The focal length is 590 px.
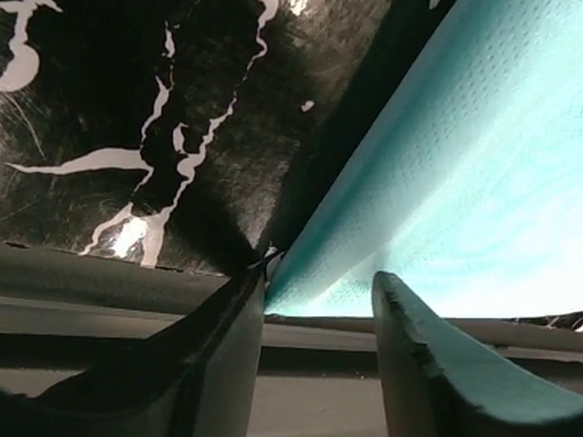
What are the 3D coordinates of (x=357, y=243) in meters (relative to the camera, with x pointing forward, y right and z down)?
(0.134, 0.015, 0.006)

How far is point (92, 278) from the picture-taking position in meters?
0.132

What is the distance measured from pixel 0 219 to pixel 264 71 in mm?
55

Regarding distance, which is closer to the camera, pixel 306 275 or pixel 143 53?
pixel 143 53

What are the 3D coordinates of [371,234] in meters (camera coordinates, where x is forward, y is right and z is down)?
(0.132, 0.018, 0.004)

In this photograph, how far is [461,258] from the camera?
0.156 m

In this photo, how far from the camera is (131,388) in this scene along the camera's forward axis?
3.01 inches

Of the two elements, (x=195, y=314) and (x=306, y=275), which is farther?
(x=306, y=275)

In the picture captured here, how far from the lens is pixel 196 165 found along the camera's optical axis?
0.115 metres

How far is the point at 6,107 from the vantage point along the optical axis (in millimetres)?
93

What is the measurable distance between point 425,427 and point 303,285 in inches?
2.42

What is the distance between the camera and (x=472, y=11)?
0.100 m

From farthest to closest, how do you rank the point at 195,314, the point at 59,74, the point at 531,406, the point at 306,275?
1. the point at 306,275
2. the point at 195,314
3. the point at 59,74
4. the point at 531,406

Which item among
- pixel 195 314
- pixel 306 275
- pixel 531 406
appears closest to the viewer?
pixel 531 406

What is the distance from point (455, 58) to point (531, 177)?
0.046 metres

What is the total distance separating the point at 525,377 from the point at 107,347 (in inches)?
4.37

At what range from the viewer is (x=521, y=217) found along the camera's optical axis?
0.150 meters

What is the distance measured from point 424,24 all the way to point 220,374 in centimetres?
7.4

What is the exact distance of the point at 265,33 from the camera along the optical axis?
97mm

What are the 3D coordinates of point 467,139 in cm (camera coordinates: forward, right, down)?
(11.4, 3.5, -1.6)

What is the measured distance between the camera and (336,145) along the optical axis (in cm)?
12.3

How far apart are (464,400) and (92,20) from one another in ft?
0.240

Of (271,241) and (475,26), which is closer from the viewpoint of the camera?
(475,26)
